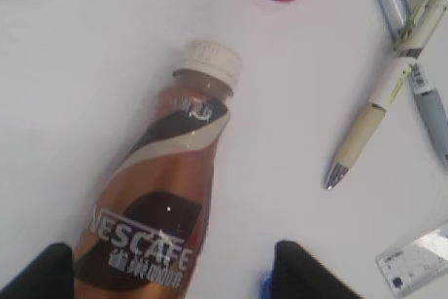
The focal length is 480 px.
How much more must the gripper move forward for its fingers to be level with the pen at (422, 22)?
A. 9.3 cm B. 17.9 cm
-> B
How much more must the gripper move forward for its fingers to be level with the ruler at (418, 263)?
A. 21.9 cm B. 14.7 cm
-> B
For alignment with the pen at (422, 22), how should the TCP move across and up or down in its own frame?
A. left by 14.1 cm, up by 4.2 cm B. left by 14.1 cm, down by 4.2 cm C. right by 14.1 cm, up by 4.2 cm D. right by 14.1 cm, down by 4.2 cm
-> C
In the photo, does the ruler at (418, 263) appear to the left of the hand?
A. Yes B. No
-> B
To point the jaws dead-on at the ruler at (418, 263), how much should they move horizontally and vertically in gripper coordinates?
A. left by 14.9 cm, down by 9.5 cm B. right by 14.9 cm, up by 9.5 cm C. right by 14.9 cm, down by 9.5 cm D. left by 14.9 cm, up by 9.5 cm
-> C
